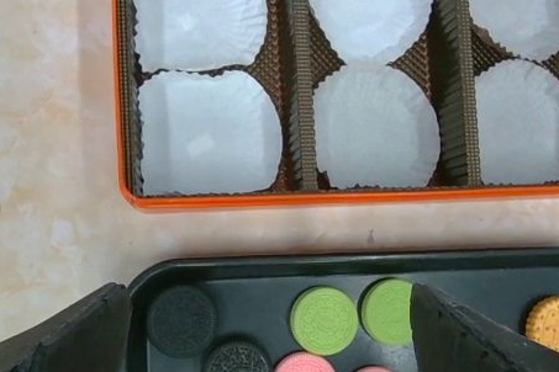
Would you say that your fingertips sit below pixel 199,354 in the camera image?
No
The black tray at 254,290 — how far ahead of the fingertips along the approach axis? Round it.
About 4 inches
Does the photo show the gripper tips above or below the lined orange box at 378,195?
Below
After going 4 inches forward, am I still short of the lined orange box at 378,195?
Yes
